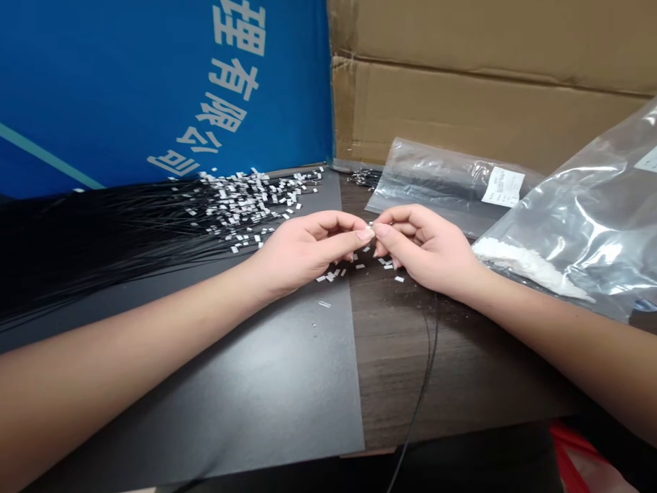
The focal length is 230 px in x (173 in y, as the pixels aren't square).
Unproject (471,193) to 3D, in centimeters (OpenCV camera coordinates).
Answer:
(20.7, -10.3, 30.3)

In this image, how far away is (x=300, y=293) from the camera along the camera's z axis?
26.6 centimetres

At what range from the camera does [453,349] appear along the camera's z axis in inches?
8.36

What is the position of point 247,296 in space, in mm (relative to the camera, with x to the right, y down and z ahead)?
(-66, 55, 210)

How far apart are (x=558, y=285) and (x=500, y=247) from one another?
8.5cm

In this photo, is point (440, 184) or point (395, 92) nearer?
point (395, 92)

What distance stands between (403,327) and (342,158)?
1.104ft

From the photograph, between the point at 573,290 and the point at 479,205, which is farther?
the point at 479,205

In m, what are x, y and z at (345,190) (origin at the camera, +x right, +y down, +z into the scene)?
(0.029, -0.122, 0.382)

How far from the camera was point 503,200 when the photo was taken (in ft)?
0.947

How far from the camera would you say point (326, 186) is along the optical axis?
38.5cm

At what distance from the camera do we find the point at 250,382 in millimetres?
216

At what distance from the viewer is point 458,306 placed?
0.774 ft

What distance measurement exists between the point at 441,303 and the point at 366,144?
12.24 inches

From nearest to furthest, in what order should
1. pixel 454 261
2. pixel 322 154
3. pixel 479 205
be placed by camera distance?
pixel 454 261, pixel 479 205, pixel 322 154

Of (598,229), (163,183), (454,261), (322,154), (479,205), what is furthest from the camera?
(322,154)

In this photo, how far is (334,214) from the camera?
8.99 inches

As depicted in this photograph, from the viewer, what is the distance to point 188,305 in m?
0.204

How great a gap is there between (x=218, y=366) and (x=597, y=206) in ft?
1.482

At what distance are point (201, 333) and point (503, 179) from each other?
1.394 ft

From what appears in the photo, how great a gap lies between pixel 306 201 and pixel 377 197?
10.8 centimetres

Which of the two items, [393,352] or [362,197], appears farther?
[362,197]

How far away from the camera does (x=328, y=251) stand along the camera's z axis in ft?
0.670
